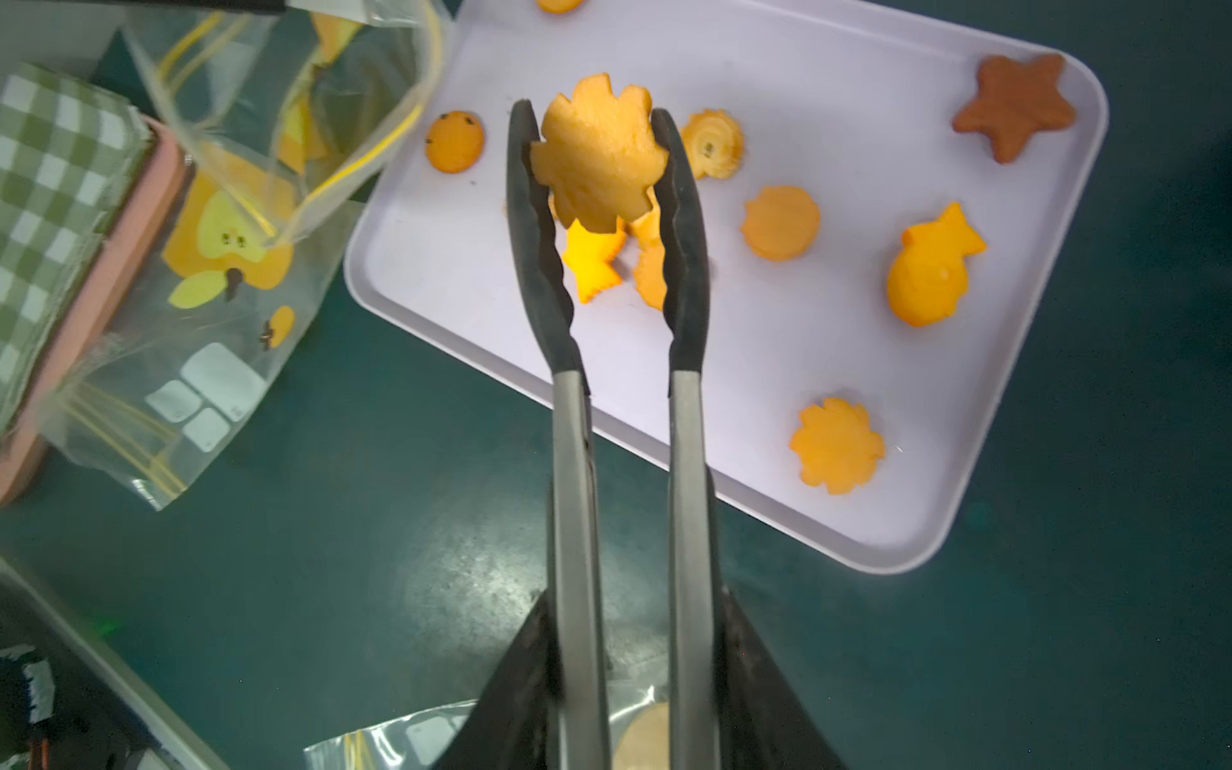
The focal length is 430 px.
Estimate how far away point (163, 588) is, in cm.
30.0
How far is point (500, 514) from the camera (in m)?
0.260
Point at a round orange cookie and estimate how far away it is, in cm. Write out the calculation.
Pixel: (780, 228)
Edge pixels: (751, 248), (810, 197)
Apparent span = sqrt((810 - 751)**2 + (248 - 197)**2) = 78 px
Real span ~ 4.1 cm
Distance from the camera = focal length * real span / apparent span = 430 * 4.1 / 78 = 22.6 cm
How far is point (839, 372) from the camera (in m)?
0.234
